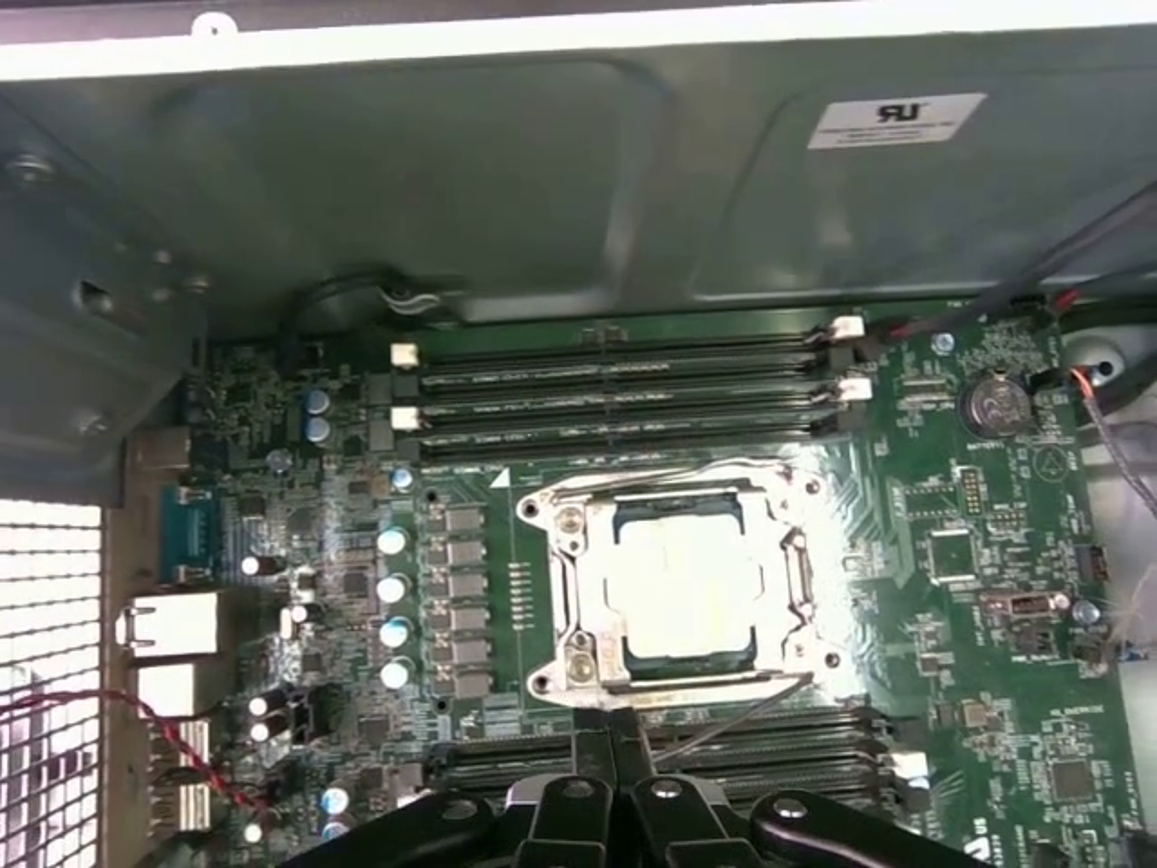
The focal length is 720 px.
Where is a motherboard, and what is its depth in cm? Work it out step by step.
Pixel: (479, 532)
Edge pixels: (164, 582), (1105, 584)
Size in pixels = sqrt((1105 - 164)^2 + (584 - 582)^2) = 941 px
True size ≈ 30.5 cm
Distance = focal length * true size / size in pixels = 720 * 30.5 / 941 = 23.3 cm
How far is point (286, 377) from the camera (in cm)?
23.4
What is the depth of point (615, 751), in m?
0.125
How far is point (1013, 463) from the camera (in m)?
0.242
